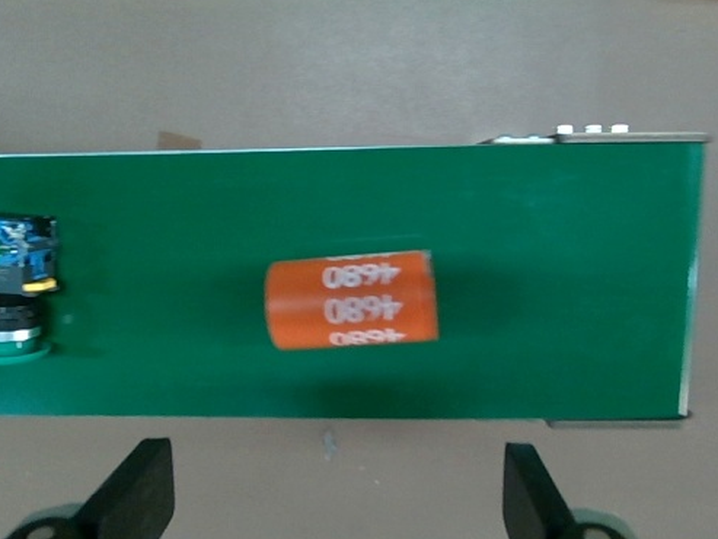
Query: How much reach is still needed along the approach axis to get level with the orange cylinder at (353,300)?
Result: Approx. 106 mm
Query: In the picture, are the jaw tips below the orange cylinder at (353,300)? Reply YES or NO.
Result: YES
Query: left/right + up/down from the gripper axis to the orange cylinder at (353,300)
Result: 1 mm left; 24 mm up
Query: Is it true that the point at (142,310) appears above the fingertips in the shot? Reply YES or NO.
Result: YES
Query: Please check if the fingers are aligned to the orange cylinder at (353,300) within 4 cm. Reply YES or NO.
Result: YES
